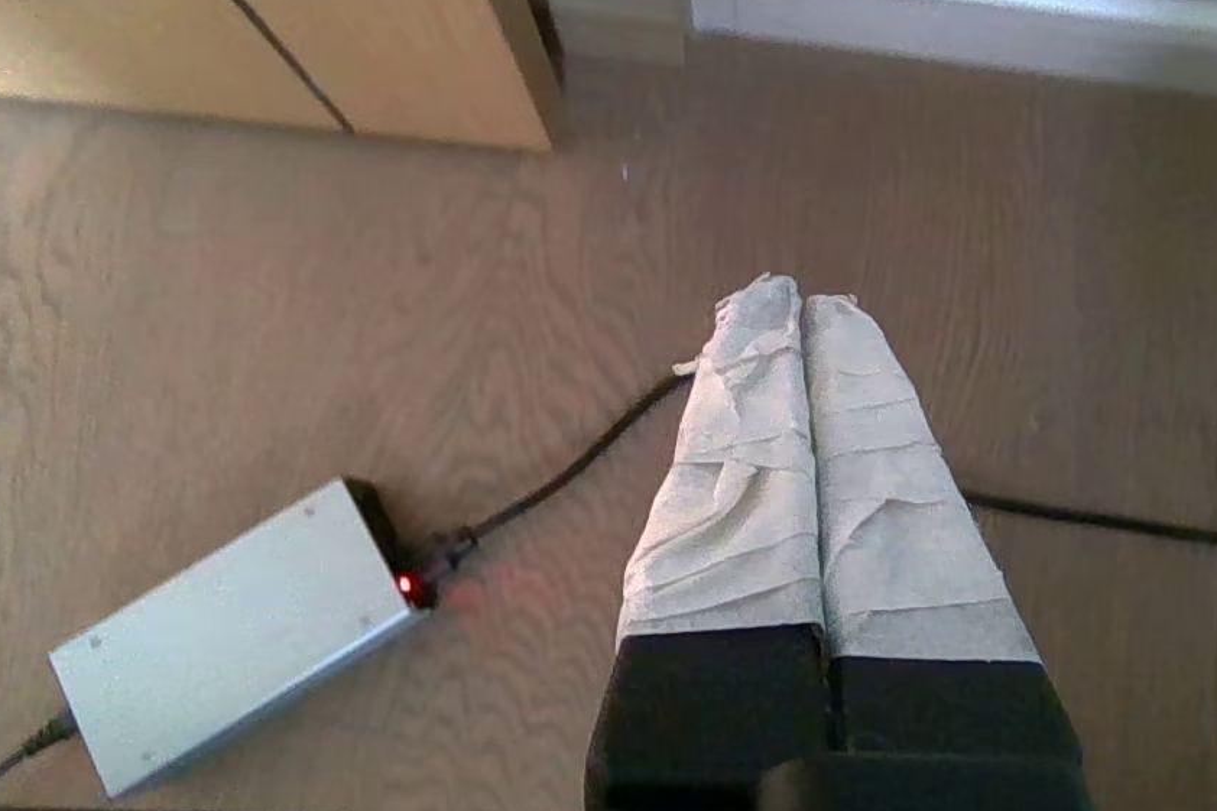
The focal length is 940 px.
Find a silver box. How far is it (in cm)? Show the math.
Location: (286, 603)
Edges: (80, 728), (378, 548)
Apparent size = √((378 - 80)² + (728 - 548)²) = 348 px
True size ≈ 20.6 cm
Depth = focal length × true size / apparent size = 940 × 20.6 / 348 = 55.6 cm
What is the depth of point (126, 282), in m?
0.663
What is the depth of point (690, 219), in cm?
67.2
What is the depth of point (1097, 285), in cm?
65.7
